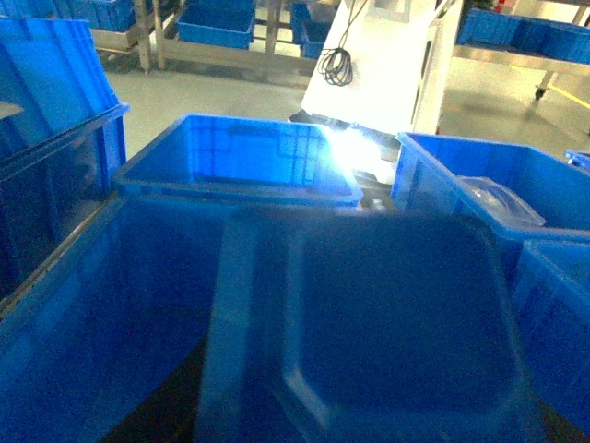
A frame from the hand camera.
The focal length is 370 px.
Prompt: If I'm looking through this camera, how far away is the spot at (52,171) in millimeters? Number only.
Response: 548

Prompt: What's the spatial distance between the spot at (152,216) and the spot at (548,336) in millimeters? Number only.
Response: 456

Prompt: distance the spot at (243,122) and the spot at (285,168)
I need it in millimeters. Number only.
Response: 140

Prompt: how far the spot at (239,318) from the spot at (160,194)
I need it in millimeters. Number only.
Response: 405

Prompt: From where this photo was taken, how far away is the spot at (243,122) in millimeters? Number only.
Response: 819

